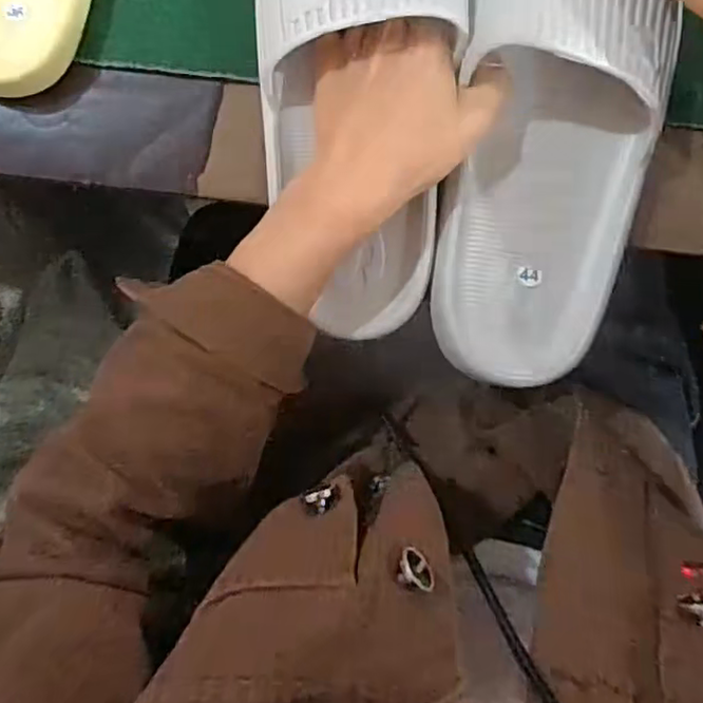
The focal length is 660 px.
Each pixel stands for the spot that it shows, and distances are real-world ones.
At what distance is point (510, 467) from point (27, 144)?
1.072 ft

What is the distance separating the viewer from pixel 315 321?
35.7 centimetres

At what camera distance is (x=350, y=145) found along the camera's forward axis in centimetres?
31.1

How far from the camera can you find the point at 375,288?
0.362m

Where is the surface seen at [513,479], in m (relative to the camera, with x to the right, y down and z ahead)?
(0.084, 0.061, 0.389)

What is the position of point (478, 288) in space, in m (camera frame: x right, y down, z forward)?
(0.066, -0.037, 0.355)

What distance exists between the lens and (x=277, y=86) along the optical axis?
0.332 m

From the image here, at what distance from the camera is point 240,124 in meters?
0.368

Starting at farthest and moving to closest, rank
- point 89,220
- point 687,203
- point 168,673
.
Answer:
1. point 89,220
2. point 687,203
3. point 168,673

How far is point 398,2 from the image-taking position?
0.943 ft

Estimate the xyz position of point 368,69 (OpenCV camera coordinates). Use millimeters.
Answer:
(9, -143, 313)

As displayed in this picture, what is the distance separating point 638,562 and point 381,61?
256 millimetres

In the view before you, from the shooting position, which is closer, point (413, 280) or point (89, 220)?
point (413, 280)

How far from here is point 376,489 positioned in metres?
0.318

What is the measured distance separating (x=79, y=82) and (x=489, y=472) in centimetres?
31.9

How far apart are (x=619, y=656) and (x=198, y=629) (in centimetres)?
16.2

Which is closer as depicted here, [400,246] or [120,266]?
[400,246]

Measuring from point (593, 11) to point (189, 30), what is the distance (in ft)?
0.718

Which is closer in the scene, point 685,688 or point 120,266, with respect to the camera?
point 685,688

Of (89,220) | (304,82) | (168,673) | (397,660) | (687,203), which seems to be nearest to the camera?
(168,673)

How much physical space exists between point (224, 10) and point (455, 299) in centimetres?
20.9

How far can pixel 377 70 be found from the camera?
311 millimetres

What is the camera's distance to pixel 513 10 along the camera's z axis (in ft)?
0.954
